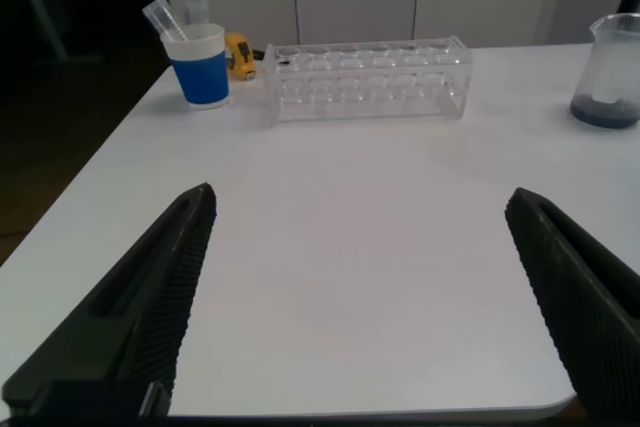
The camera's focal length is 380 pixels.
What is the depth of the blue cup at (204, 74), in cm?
46.3
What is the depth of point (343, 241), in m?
0.32
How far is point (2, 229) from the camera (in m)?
1.49
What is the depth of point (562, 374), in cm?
22.6
